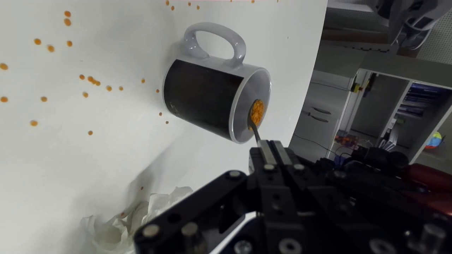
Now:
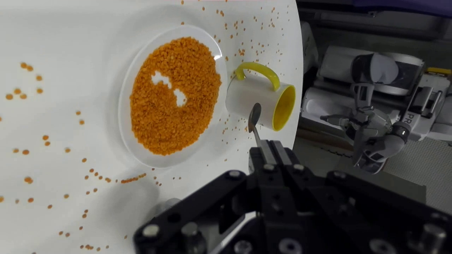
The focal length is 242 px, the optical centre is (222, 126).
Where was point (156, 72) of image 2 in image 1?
out of view
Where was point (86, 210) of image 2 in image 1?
[67, 12]
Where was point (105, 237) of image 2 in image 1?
[113, 72]
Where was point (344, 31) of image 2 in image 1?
out of view
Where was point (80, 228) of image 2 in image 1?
[69, 43]
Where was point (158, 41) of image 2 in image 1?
out of view
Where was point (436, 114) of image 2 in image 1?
out of view
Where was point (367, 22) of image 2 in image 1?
out of view
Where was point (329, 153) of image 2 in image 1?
[354, 50]
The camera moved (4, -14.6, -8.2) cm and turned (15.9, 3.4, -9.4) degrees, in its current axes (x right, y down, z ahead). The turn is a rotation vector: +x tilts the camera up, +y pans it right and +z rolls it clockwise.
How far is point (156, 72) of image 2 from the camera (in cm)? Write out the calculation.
Match in image 1: out of view, so can't triangulate
Estimated depth ~ 28.3 cm
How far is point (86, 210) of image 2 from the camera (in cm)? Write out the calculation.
Match in image 1: (67, 12)
Lens distortion: small
Without the rotation = (67, 12) rotated by (-15.9, -3.4, 9.4) degrees = (77, 61)
Parallax in y = 61 - 210 = -149 px
Pixels from centre = 61 - 126 = -65 px
Depth = (focal length * move down - pixels from centre * move ahead) / parallax = (242 * (-14.6) - (-65) * (-8.2)) / (-149) = (-3533.2 - 533) / (-149) = -4066.2 / (-149) = 27.3 cm
